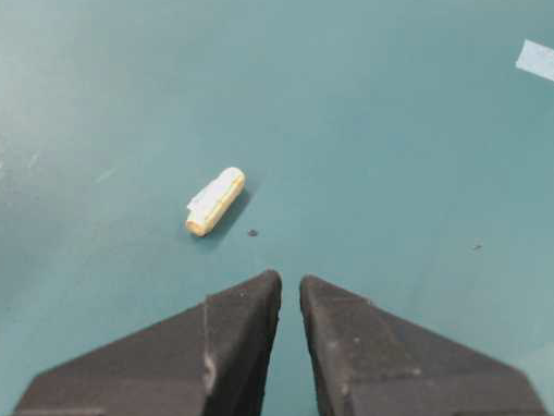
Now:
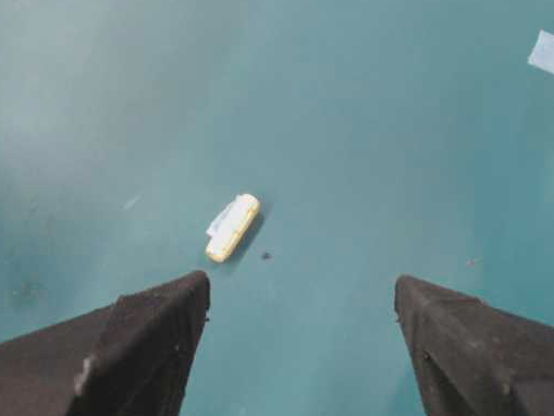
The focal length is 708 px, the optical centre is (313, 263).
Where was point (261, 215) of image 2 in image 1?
[247, 191]
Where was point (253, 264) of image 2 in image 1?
[238, 239]
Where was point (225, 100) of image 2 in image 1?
[208, 88]
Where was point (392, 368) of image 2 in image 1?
hidden
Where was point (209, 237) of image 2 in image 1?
[190, 211]
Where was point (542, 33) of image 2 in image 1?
[527, 42]
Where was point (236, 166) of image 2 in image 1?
[219, 147]
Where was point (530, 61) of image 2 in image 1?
[518, 65]
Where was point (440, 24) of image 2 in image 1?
[424, 32]
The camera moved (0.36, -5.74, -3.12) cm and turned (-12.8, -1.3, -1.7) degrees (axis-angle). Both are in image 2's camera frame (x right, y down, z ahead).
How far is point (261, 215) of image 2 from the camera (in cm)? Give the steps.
Match in image 1: (247, 191)
Lens distortion: small
Without the rotation = (247, 191) rotated by (12.8, 1.3, 1.7) degrees = (265, 23)
Shift in y = 23 − 215 = -192 px
Pixels from centre = 23 − 263 = -240 px
Depth = (focal length × move down − pixels from centre × move ahead) ÷ shift = (708 × (-5.74) − (-240) × (-3.12)) ÷ (-192) = (-4063.92 − 748.8) ÷ (-192) = -4812.72 ÷ (-192) = 25.1 cm
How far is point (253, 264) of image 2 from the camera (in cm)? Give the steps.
Match in image 1: (238, 239)
Lens distortion: small
Without the rotation = (238, 239) rotated by (12.8, 1.3, 1.7) degrees = (255, 75)
Shift in y = 75 − 264 = -189 px
Pixels from centre = 75 − 263 = -188 px
Depth = (focal length × move down − pixels from centre × move ahead) ÷ shift = (708 × (-5.74) − (-188) × (-3.12)) ÷ (-189) = (-4063.92 − 586.56) ÷ (-189) = -4650.48 ÷ (-189) = 24.6 cm
